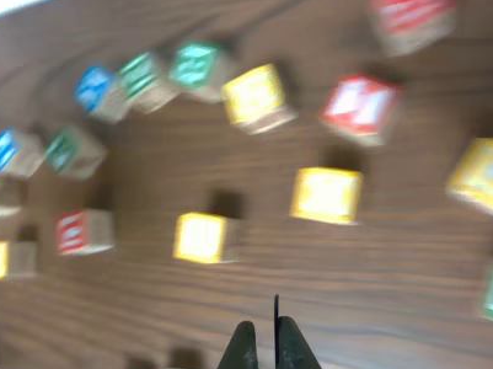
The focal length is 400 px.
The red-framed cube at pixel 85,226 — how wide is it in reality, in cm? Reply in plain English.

The width across the red-framed cube at pixel 85,226 works out to 4.3 centimetres.

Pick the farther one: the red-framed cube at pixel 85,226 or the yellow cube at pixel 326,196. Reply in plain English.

Looking at the red-framed cube at pixel 85,226 and the yellow cube at pixel 326,196, the one further back is the red-framed cube.

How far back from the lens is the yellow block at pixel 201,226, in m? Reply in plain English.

The yellow block at pixel 201,226 appears at a camera distance of 0.264 metres.

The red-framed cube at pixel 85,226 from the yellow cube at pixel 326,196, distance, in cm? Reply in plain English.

The direct distance between the red-framed cube at pixel 85,226 and the yellow cube at pixel 326,196 works out to 19.0 centimetres.

